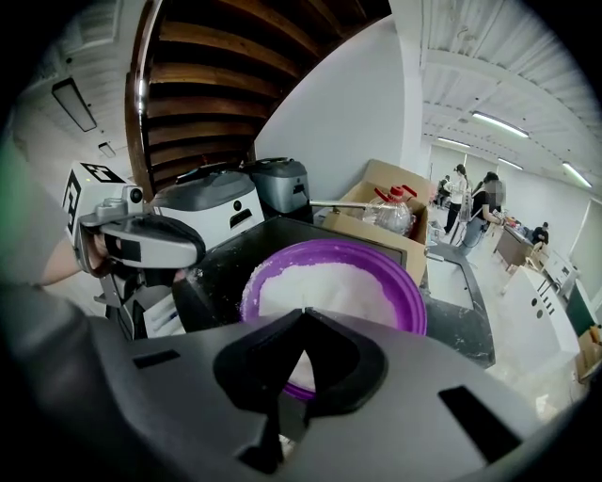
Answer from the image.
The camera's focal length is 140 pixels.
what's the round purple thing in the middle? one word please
basin
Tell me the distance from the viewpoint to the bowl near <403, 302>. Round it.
0.12m.
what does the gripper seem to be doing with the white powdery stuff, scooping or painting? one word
scooping
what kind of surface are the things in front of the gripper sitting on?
a black tabletop
